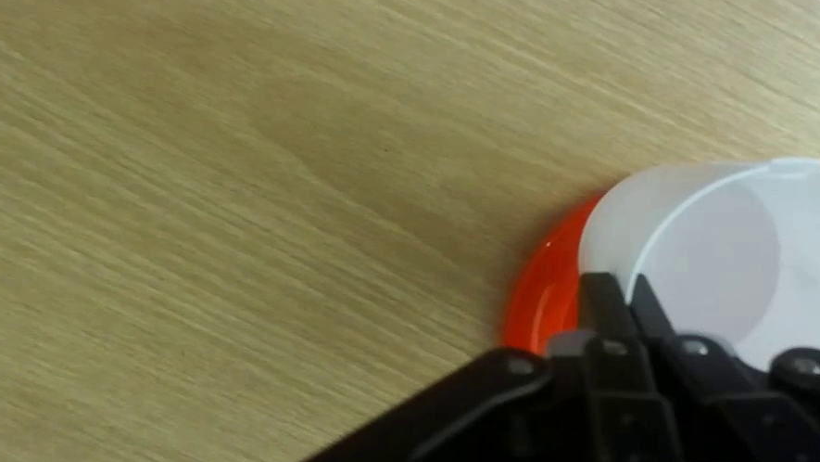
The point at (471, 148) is 0.0 centimeters above the tabletop.
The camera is 27.8 centimeters above the tabletop.
